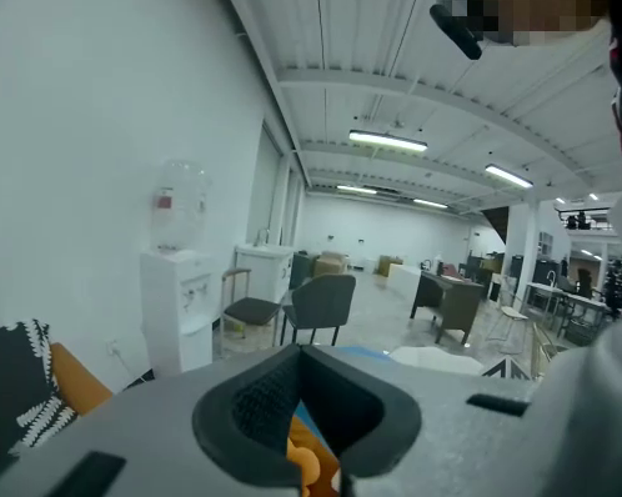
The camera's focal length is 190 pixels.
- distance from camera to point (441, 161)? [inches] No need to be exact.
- Point (441, 161) sits about 129 in away.
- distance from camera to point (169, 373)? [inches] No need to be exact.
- Point (169, 373) sits about 30 in away.
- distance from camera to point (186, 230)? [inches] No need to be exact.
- Point (186, 230) sits about 32 in away.
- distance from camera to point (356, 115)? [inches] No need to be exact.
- Point (356, 115) sits about 95 in away.
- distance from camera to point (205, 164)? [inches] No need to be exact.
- Point (205, 164) sits about 45 in away.
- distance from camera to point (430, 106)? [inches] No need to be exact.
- Point (430, 106) sits about 73 in away.
